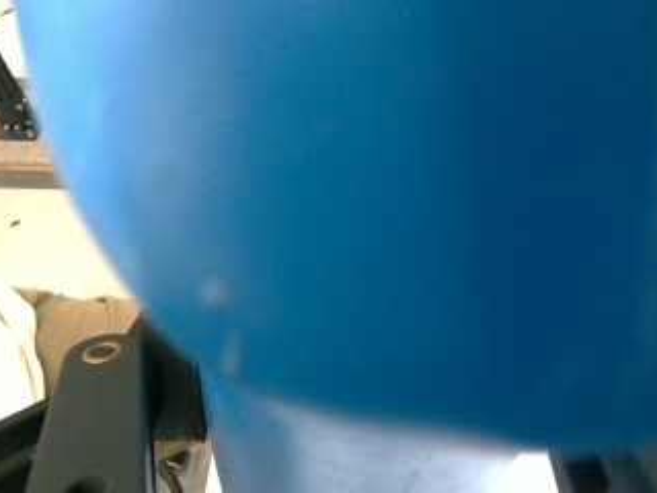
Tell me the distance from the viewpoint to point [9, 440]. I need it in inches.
approx. 3 in

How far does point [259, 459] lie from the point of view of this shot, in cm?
approx. 8 cm

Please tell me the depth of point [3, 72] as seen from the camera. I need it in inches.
approx. 57 in

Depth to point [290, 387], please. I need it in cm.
approx. 6 cm

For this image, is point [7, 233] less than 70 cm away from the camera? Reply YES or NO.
NO

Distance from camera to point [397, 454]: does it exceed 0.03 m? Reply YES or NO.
YES

